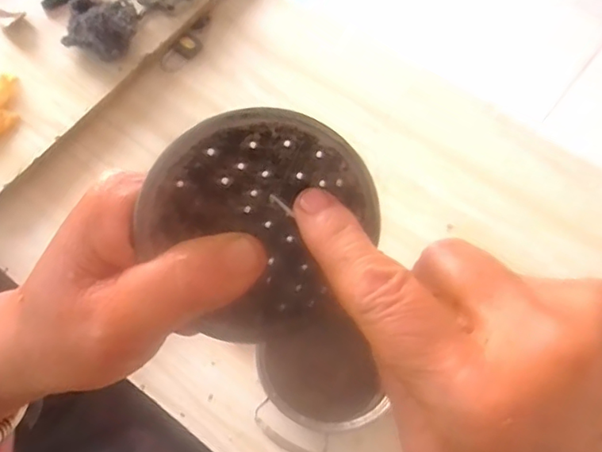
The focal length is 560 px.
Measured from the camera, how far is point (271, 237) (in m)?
0.188

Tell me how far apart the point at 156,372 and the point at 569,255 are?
523 mm

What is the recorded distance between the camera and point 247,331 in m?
0.195

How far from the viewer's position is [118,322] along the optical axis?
0.557ft

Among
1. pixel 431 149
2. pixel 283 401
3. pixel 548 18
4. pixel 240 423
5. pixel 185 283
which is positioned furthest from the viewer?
pixel 548 18

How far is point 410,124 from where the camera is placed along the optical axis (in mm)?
830

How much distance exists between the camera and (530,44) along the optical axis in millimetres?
2024

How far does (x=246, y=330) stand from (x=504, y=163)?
0.672m

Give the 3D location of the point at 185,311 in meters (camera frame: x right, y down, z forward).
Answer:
(-0.037, 0.027, 0.175)

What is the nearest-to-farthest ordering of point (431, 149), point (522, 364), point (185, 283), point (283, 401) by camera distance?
1. point (522, 364)
2. point (185, 283)
3. point (283, 401)
4. point (431, 149)

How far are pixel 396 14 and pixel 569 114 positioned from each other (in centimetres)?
66.3

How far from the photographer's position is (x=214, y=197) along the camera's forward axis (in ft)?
0.588

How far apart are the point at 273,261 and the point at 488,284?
0.226 ft

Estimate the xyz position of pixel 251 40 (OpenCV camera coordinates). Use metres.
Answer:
(-0.079, -0.293, 0.880)

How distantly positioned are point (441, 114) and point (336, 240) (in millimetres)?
707

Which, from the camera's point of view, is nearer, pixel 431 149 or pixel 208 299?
pixel 208 299

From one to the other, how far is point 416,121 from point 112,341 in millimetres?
721

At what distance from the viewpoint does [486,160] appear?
79.1 cm

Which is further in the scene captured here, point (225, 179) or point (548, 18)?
point (548, 18)

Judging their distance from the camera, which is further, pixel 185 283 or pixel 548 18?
pixel 548 18

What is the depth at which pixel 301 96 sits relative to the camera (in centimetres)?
87.4

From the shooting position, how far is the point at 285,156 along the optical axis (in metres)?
0.179

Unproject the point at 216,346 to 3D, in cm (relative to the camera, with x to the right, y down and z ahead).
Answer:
(-10.0, 14.3, 65.6)
